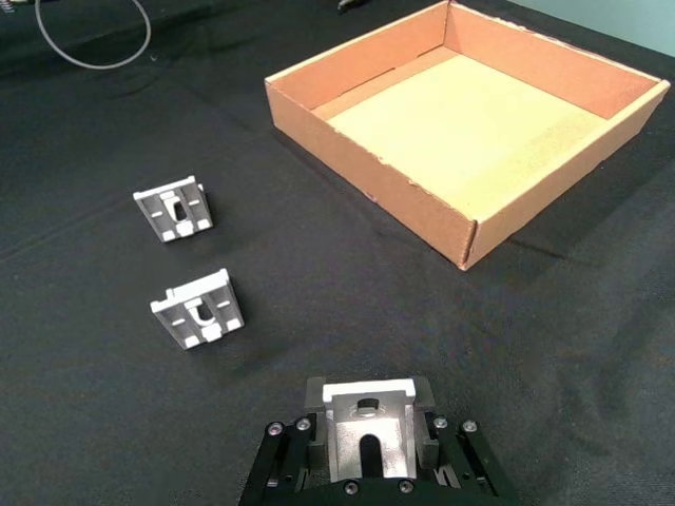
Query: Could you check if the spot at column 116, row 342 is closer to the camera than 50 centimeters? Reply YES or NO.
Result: YES
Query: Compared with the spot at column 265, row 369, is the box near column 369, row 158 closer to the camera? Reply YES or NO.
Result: NO
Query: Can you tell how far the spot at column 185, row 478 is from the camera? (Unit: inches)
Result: 7.1 inches
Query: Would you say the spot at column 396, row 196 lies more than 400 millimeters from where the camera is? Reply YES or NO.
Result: NO
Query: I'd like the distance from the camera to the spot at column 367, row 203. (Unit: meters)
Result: 0.277 meters
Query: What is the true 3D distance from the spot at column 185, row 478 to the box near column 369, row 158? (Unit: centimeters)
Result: 19.3 centimeters
